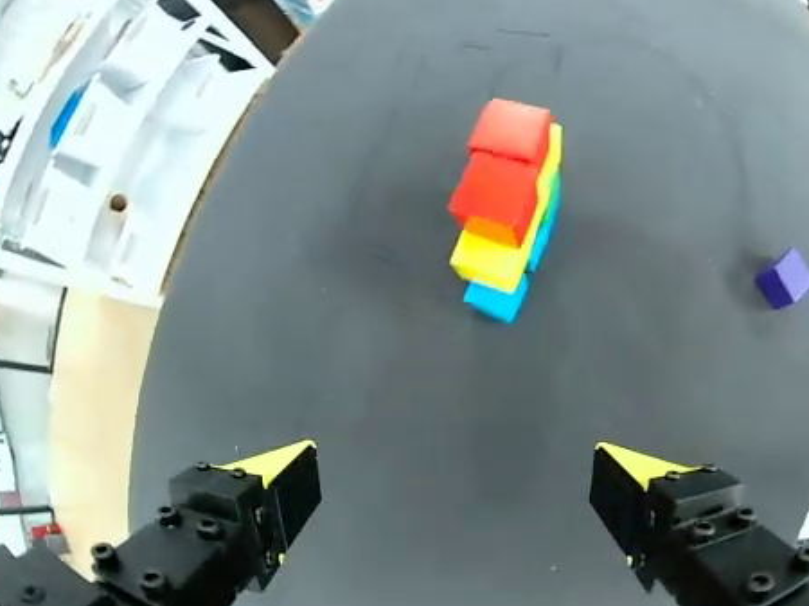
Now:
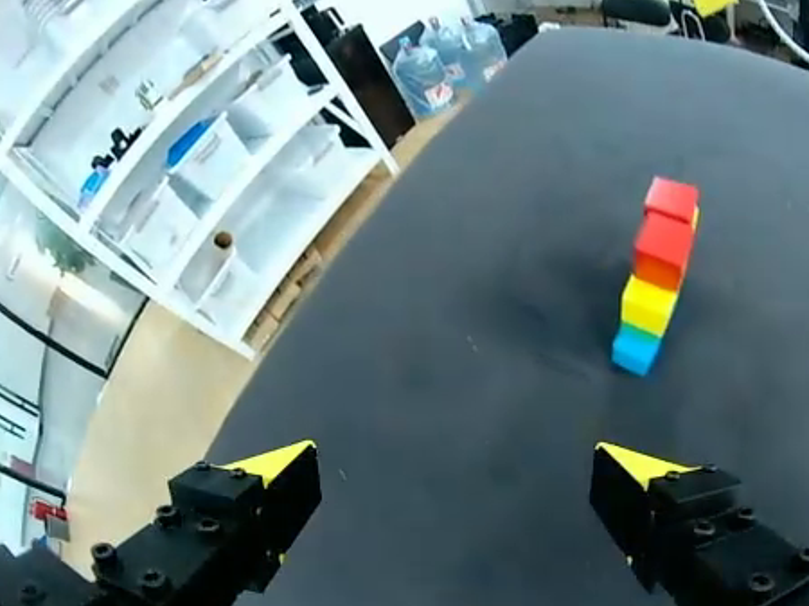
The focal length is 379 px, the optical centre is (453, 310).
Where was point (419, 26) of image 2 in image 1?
out of view
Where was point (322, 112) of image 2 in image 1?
[200, 42]
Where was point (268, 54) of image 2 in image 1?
[138, 0]
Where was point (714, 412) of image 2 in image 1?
[599, 361]
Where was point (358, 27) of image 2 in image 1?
out of view
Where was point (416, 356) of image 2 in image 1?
[276, 321]
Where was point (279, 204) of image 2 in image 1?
[169, 146]
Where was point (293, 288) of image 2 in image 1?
[197, 229]
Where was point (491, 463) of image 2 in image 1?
[363, 428]
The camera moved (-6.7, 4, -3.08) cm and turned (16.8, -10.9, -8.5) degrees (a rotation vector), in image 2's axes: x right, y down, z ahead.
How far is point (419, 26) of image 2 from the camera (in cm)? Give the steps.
In image 1: out of view, so can't triangulate
Depth by eye ≈ 193.3 cm
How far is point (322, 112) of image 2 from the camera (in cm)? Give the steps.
In image 1: (200, 42)
Lens distortion: too large to triangulate
Depth by eye ≈ 158.5 cm
